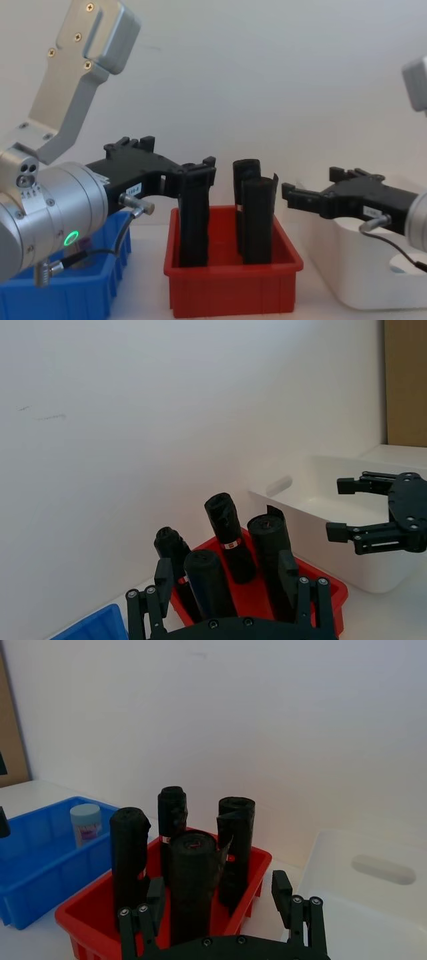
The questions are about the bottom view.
sensor-to-spot at (320,941) distance: 0.120 m
Distance (the spot at (373,938), the spot at (320,941)): 0.308 m
camera distance difference the spot at (21,674) vs the spot at (188,835): 0.423 m
the spot at (373,938) camera range: 0.349 m
line length the spot at (188,835) to the spot at (283,651): 0.318 m
the spot at (126,717) camera depth: 0.571 m
